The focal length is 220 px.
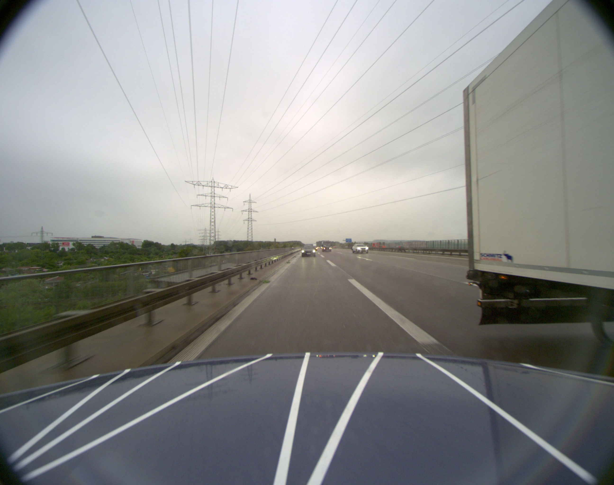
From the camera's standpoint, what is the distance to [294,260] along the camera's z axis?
74.9ft

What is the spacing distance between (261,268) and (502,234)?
11.8 m

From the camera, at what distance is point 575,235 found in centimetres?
202

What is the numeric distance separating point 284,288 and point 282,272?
4.55 m

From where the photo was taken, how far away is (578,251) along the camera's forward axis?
6.62ft

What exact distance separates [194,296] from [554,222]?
5892mm

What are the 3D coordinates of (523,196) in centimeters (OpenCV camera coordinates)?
(249, -56, 249)

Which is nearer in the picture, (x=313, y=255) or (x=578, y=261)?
(x=578, y=261)

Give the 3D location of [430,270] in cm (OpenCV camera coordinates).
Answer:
(254, 52, 448)

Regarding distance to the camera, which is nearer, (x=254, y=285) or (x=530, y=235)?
(x=530, y=235)

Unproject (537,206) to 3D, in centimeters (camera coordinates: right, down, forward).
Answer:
(250, -42, 235)

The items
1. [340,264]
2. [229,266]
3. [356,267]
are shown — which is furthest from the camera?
[340,264]

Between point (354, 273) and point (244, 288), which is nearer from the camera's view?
point (244, 288)

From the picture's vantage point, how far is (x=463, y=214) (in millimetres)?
3452

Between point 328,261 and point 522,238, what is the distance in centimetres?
1961

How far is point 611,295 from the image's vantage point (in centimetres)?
179

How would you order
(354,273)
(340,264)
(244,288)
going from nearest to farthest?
1. (244,288)
2. (354,273)
3. (340,264)

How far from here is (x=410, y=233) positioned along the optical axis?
5181mm

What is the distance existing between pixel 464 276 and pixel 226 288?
7.04 metres

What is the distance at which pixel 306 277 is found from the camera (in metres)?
10.8

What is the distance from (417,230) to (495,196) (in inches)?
83.3

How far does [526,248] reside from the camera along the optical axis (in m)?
2.49

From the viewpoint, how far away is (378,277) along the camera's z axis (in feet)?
36.0
